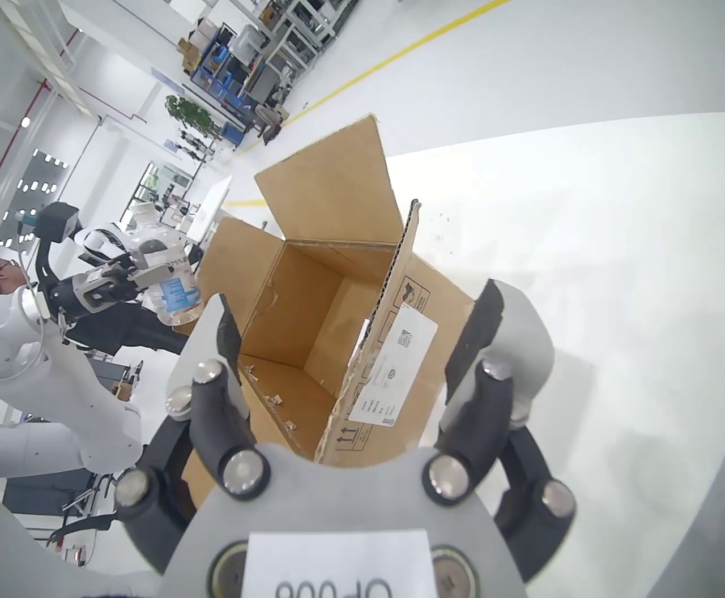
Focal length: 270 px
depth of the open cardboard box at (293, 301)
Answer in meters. Roughly 0.52 meters.
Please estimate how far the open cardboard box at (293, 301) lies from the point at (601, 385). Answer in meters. Roughly 0.46 meters.
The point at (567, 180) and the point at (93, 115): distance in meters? Roughly 9.59 meters.
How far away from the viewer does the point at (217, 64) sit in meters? Roughly 5.13 meters.
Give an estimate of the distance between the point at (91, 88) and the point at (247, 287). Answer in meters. Roughly 9.31 meters.
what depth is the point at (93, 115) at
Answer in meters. Roughly 6.06 meters.
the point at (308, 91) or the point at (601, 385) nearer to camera The point at (601, 385).
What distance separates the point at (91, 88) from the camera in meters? Roughly 5.82 meters.
